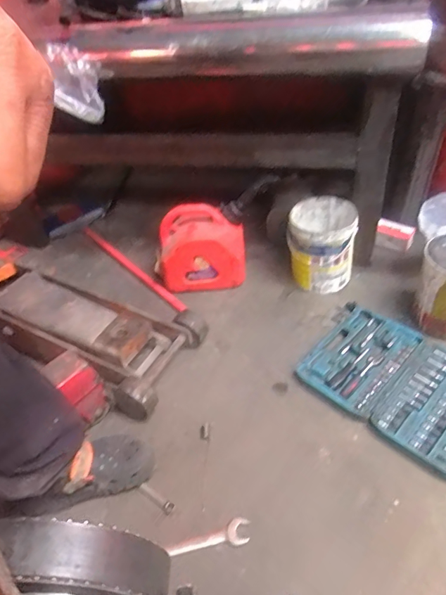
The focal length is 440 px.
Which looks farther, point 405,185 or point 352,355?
point 405,185

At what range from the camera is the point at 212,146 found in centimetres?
117.1

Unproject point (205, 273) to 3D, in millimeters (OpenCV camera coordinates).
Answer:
(-47, -68, 1247)

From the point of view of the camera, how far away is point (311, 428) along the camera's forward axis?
924 millimetres

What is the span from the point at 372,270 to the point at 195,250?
1.758 feet

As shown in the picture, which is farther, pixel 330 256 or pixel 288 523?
pixel 330 256

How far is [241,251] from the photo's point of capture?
1.210 metres

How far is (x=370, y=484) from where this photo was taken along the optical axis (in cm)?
82.5

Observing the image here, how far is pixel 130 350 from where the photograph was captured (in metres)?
1.026

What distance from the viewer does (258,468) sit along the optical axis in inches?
34.48

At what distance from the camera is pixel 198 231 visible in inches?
47.34

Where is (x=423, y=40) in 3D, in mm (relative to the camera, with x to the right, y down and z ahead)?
(372, -477, 809)

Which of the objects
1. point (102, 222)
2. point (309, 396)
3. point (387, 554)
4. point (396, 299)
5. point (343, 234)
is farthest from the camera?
point (102, 222)

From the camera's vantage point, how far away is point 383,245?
1.354 m

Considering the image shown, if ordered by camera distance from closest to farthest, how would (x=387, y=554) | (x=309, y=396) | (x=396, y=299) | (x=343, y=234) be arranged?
(x=387, y=554) → (x=309, y=396) → (x=343, y=234) → (x=396, y=299)

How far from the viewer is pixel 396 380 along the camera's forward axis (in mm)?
963

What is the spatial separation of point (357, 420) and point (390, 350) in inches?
8.28

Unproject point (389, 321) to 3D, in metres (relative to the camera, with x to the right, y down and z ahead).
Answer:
(0.423, 0.060, 1.105)

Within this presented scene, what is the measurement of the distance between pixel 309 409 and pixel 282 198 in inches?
26.05

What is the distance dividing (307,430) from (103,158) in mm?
911

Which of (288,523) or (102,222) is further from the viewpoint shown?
(102,222)

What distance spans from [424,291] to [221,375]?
527 millimetres

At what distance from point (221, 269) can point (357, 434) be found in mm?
569
